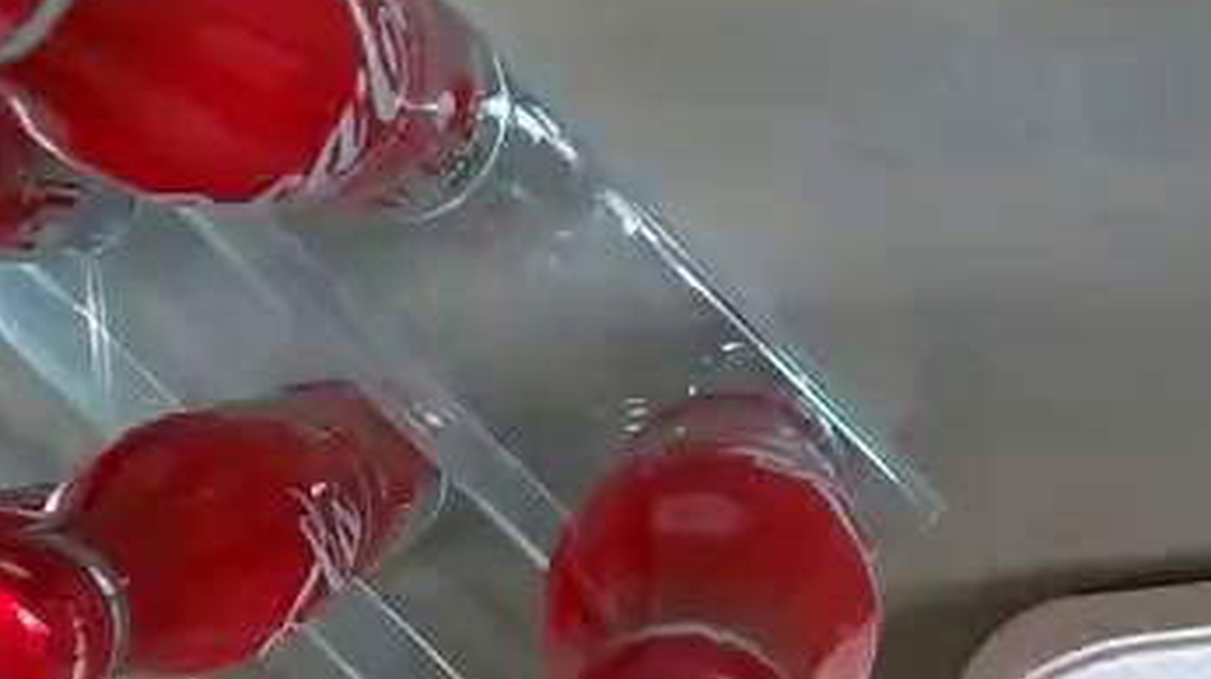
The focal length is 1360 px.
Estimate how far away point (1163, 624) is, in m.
0.406
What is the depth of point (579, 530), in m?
0.201
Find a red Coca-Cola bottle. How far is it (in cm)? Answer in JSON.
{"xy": [208, 530], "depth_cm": 24.7}
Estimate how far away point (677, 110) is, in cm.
44.9
